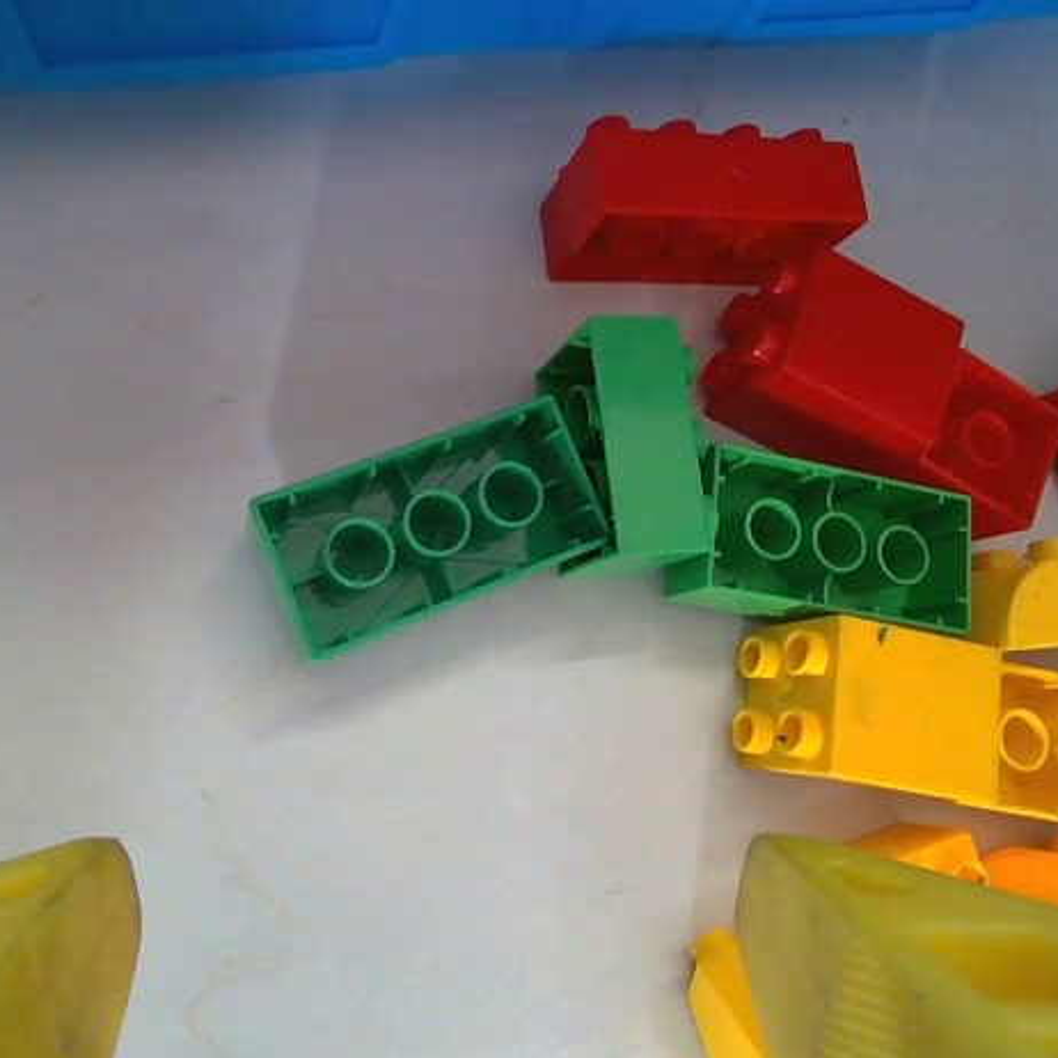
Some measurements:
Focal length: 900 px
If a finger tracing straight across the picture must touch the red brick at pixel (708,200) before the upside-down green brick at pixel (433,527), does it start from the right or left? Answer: Right
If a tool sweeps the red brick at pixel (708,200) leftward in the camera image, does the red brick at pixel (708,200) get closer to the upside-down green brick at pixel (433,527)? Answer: Yes
